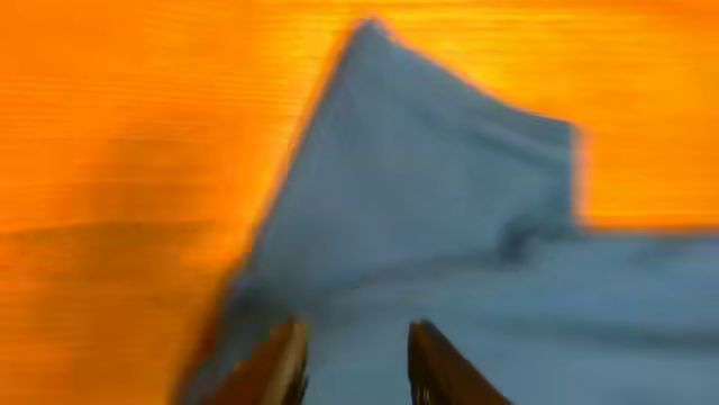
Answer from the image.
the blue fabric seen at 449,191 distance to camera (cm)	22.7
the blue fabric seen at 449,191 horizontal side vs hand	right
